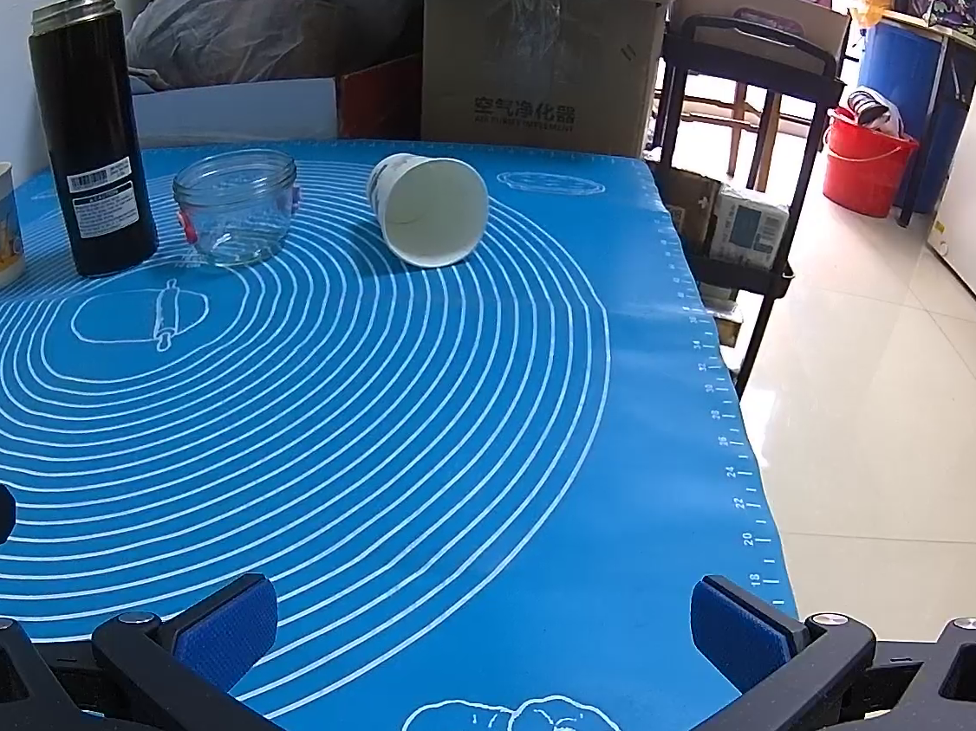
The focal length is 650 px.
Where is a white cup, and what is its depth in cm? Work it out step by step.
Position in the image: (426, 204)
Opposite edges: (371, 205), (486, 218)
Span in the image = √((486 - 371)² + (218 - 205)²) = 116 px
Real span ≈ 7.1 cm
Depth = focal length · real span / span in the image = 650 · 7.1 / 116 = 39.8 cm
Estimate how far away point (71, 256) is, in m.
0.409
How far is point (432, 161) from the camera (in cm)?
35.7
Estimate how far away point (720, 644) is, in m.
0.116
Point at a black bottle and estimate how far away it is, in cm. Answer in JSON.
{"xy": [80, 36], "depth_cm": 28.0}
